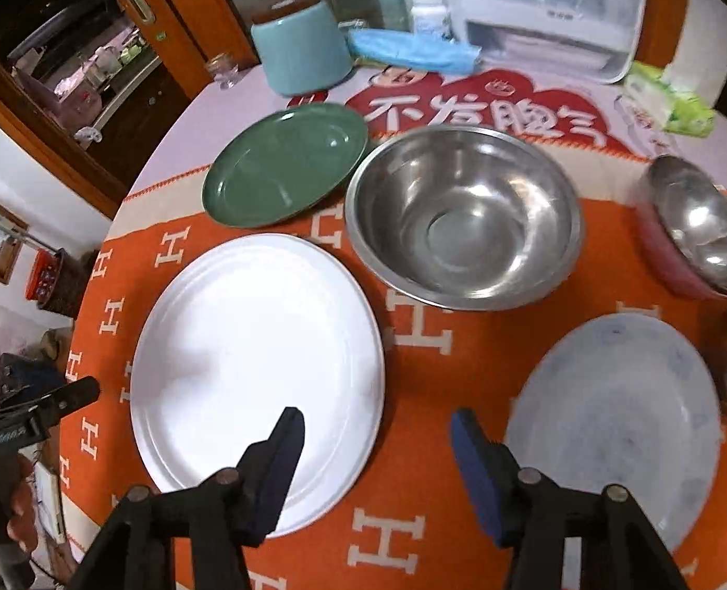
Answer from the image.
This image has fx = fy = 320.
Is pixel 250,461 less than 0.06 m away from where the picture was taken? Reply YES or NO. NO.
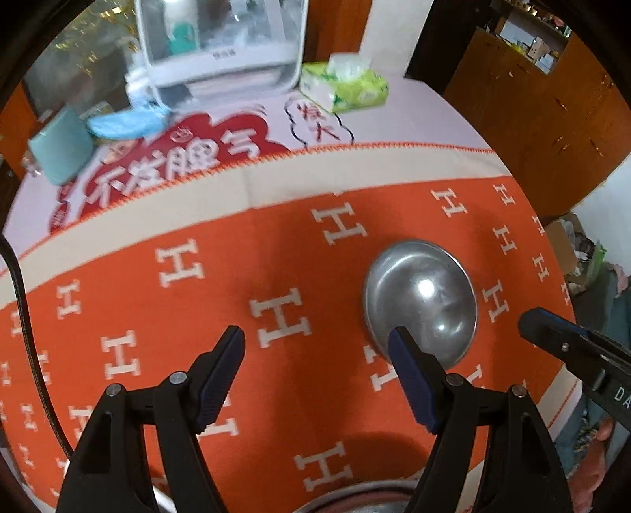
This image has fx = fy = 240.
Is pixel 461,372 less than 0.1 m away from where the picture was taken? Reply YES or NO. NO.
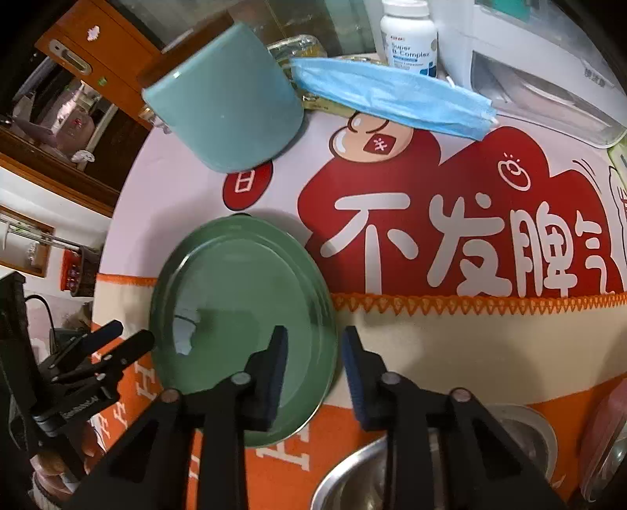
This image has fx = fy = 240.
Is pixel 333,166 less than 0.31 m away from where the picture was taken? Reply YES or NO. YES.
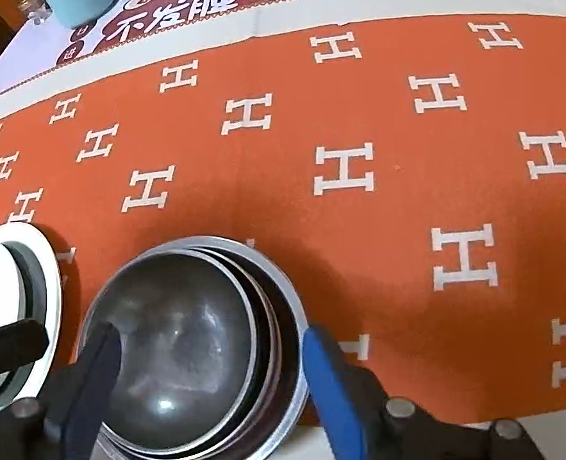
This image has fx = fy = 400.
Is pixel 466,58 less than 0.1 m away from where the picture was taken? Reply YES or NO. NO.
